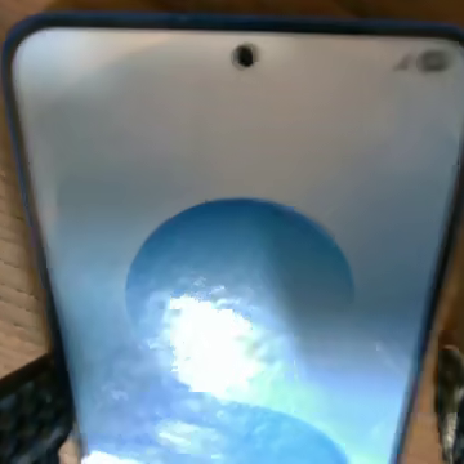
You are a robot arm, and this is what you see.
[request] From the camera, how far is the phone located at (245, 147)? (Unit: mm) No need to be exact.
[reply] Approximately 74 mm
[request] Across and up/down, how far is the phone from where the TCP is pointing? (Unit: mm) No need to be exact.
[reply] Left: 1 mm and up: 53 mm
